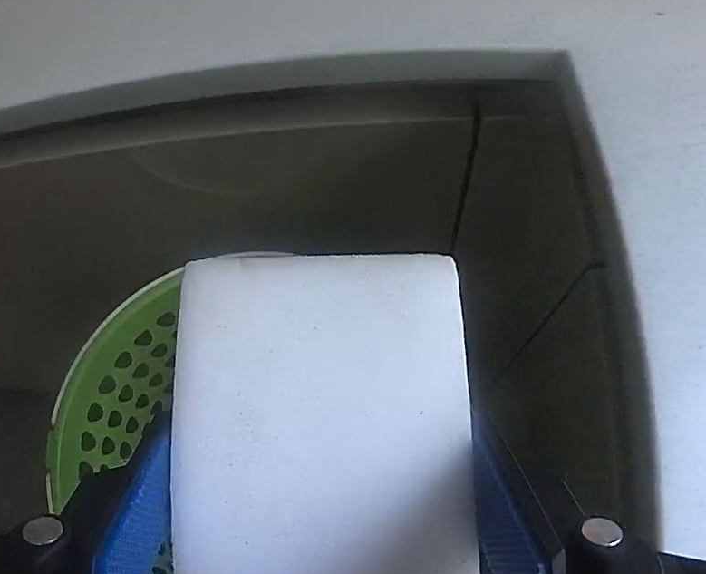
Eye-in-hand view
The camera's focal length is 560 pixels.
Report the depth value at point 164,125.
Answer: 10.2 in
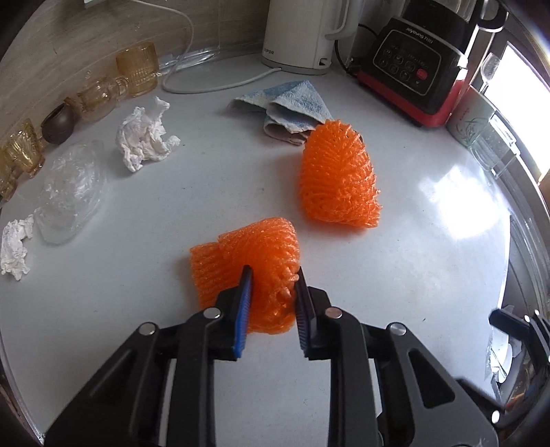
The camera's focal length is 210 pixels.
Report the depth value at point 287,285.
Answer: 4.1 in
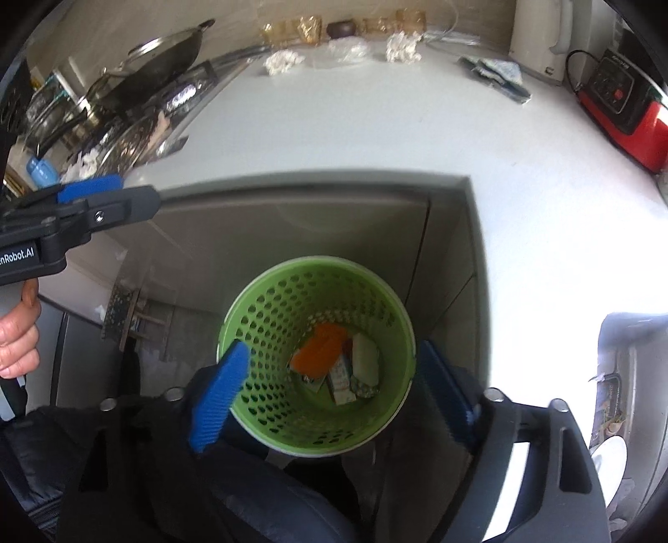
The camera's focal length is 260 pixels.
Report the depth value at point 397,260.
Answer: 14.8 in
